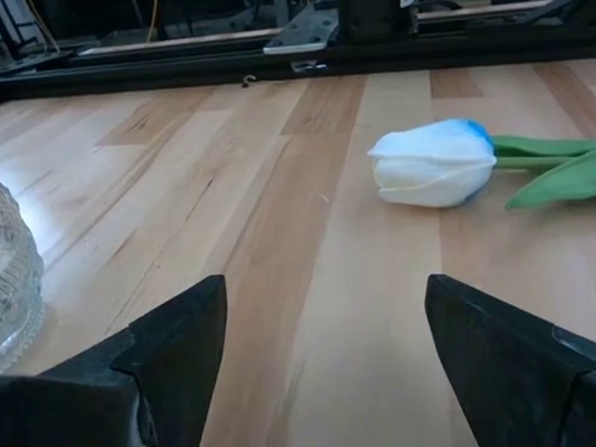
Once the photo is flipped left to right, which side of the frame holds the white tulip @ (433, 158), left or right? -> left
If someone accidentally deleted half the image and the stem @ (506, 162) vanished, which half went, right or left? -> right
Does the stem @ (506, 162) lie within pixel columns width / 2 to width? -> yes
